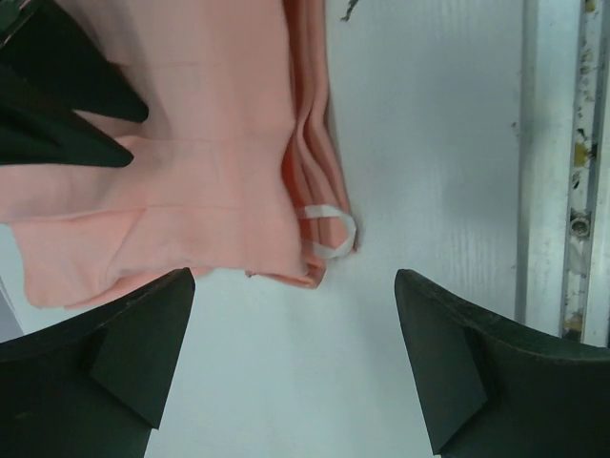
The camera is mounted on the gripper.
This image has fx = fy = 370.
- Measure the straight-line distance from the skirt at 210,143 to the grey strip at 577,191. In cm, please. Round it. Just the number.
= 19
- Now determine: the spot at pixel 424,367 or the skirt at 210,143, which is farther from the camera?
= skirt at 210,143
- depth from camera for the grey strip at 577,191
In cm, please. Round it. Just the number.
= 15
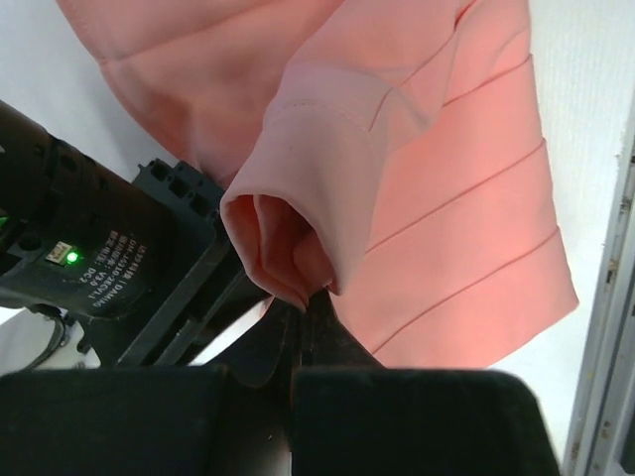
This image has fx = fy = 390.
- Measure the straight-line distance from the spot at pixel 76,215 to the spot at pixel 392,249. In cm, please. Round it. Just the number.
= 17
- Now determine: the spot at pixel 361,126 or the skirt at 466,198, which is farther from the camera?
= skirt at 466,198
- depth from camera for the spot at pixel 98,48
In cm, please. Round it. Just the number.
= 20
